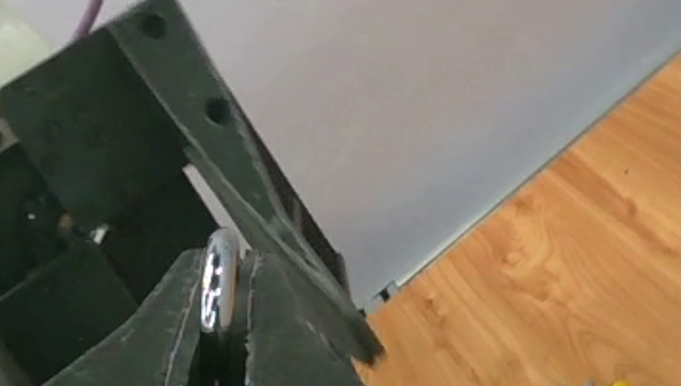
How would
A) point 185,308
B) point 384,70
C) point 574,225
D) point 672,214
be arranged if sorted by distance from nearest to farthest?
point 185,308
point 672,214
point 574,225
point 384,70

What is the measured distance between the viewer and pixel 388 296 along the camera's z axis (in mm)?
842

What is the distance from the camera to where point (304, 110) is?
76.5 cm

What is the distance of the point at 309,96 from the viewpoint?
0.760 m

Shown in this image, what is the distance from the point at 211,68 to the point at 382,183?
0.586 metres

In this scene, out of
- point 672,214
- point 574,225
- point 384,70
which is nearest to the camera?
point 672,214

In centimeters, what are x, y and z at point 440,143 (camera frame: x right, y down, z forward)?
(9.4, -4.9, 81.4)

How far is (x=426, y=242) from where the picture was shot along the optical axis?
33.62 inches

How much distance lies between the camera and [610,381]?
56.7 centimetres

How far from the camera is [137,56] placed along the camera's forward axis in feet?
0.751

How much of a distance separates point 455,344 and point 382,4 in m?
0.302

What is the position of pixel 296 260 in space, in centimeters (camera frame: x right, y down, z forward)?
(-1.1, 1.6, 20.1)

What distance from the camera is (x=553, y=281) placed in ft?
2.171

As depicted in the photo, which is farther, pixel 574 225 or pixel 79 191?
pixel 574 225

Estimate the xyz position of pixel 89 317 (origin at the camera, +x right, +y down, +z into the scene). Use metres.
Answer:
(-0.074, 0.037, 0.237)

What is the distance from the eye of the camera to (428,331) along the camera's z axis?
2.335 feet

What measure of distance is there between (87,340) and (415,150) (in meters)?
0.597

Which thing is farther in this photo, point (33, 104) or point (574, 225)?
point (574, 225)

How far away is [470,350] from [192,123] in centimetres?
48.3

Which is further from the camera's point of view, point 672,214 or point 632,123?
point 632,123

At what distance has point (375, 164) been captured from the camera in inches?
31.67

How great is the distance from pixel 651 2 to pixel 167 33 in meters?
0.685
